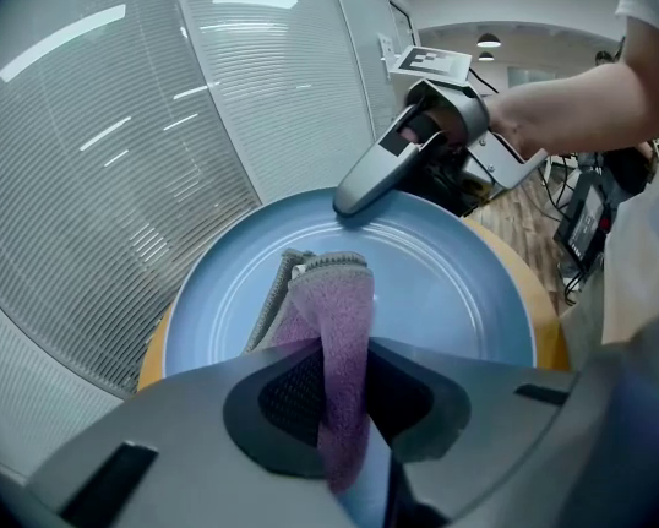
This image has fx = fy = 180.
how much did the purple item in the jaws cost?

Can't tell from the photo

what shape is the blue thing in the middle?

It's round, like a disc with a raised rim.

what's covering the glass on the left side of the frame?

Horizontal window blinds

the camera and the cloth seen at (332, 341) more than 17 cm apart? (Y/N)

N

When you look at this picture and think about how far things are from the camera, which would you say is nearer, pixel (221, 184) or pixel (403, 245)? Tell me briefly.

Pixel (403, 245), I think.

